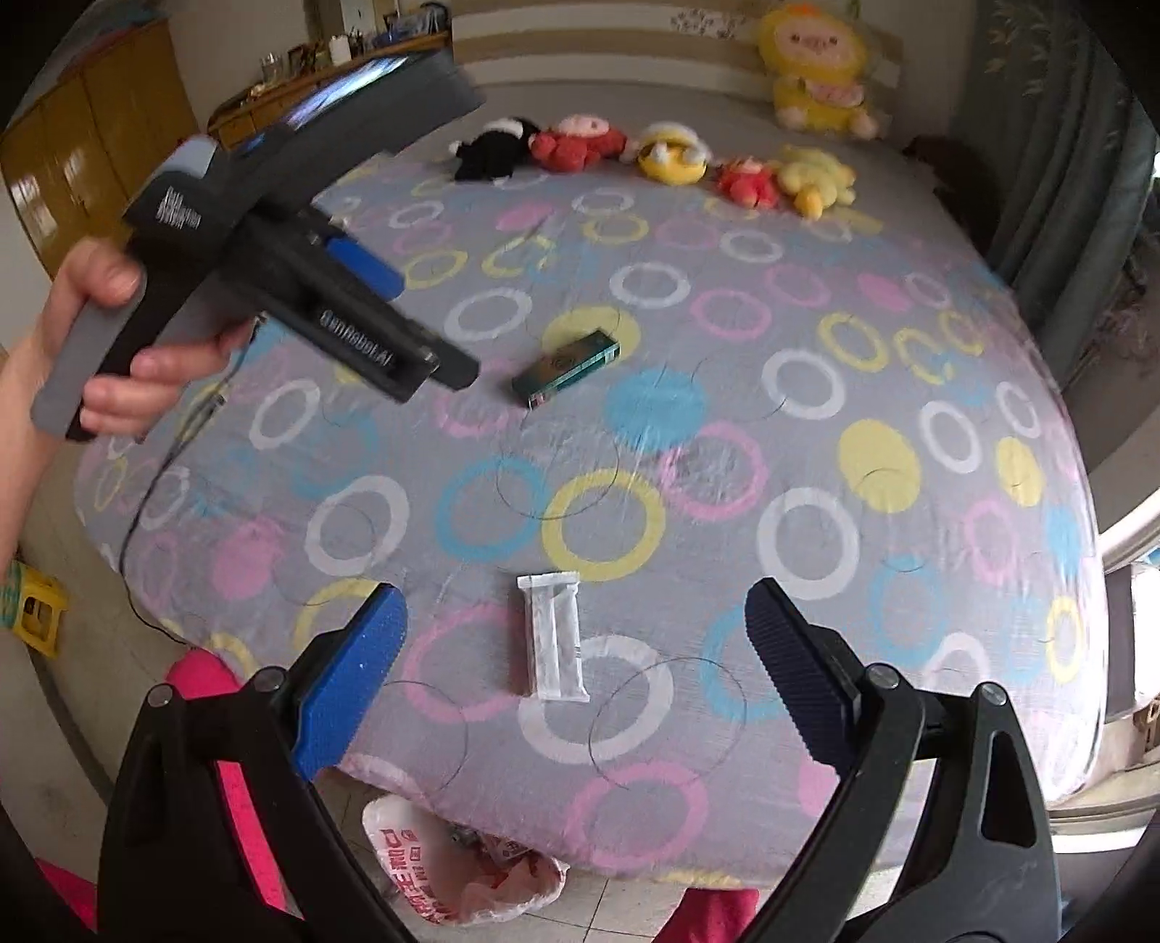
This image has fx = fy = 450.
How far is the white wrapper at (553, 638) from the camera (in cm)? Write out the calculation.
Physical size ≈ 3.8 cm
Endpoints: (528, 641), (578, 636)
Apparent size = sqrt((578 - 528)^2 + (641 - 636)^2) = 50 px
Depth = focal length * physical size / apparent size = 450 * 3.8 / 50 = 34.2 cm
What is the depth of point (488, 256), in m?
0.604
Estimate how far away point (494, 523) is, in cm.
38.3
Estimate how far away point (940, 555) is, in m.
0.339
